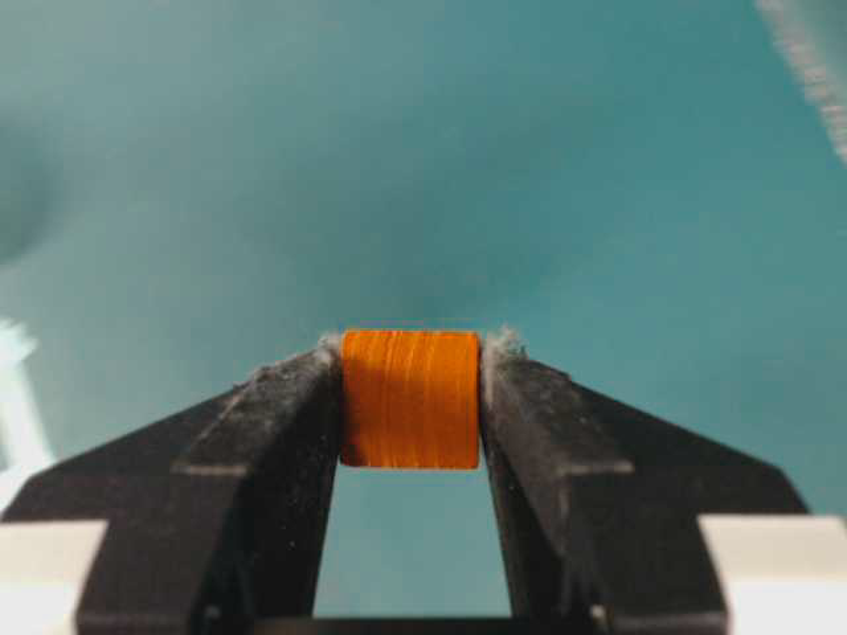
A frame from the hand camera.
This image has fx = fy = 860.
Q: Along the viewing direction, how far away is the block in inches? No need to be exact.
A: about 5in
